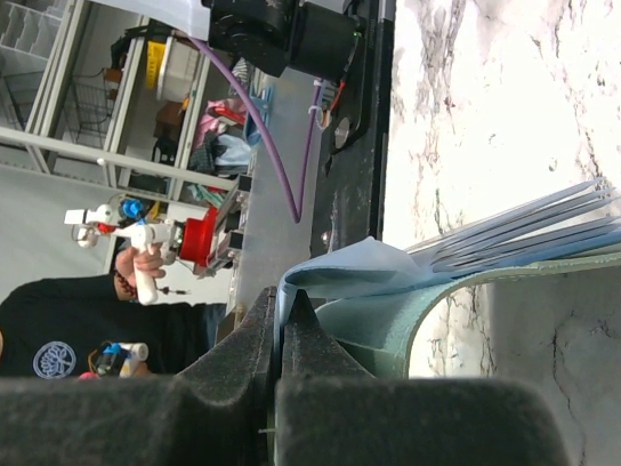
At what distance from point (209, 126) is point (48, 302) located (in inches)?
52.39

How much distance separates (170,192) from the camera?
2.304m

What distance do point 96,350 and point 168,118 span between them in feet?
5.200

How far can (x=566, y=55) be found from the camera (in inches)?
7.83

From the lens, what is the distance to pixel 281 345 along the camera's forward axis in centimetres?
9.6

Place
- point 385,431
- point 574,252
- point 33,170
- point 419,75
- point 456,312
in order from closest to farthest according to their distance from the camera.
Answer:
point 385,431, point 574,252, point 456,312, point 419,75, point 33,170

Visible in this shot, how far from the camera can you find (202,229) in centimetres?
111.8

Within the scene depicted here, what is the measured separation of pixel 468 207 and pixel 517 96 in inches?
2.37

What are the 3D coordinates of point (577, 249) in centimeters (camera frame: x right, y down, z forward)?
(9.4, 0.6, 15.7)

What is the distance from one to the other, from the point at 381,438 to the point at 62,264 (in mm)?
2585

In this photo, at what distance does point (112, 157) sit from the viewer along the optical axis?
1.975m

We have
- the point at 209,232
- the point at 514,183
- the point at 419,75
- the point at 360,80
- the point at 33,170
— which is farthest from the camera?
the point at 33,170

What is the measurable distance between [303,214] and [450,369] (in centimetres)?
31.9

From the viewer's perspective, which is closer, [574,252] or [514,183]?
[574,252]

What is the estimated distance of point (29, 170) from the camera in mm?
2212

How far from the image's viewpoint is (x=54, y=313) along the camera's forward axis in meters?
1.050

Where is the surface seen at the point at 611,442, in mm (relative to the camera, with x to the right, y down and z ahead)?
(100, 70, 147)

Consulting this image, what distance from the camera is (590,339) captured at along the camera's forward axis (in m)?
0.162

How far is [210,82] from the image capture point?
7.627 ft

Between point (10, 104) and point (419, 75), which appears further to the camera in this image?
point (10, 104)

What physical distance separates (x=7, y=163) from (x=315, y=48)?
2.324m

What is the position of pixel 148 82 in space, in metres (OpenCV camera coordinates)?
(-0.808, -0.750, 2.229)

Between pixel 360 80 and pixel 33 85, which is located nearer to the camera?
pixel 360 80
